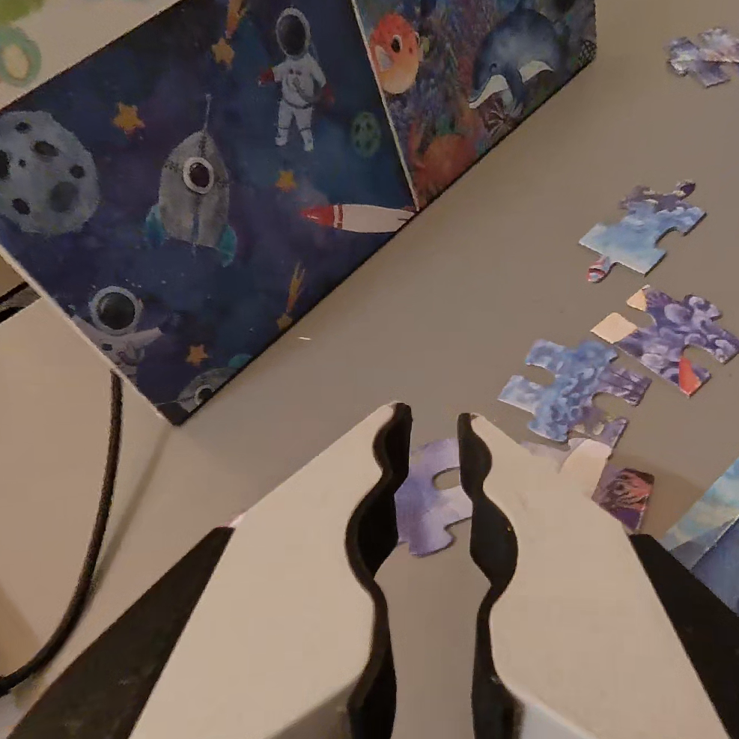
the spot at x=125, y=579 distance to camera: 21.3 centimeters
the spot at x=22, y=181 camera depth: 19.7 centimeters
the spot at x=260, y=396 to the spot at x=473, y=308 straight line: 9.5 centimeters
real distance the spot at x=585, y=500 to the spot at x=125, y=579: 17.5 centimeters
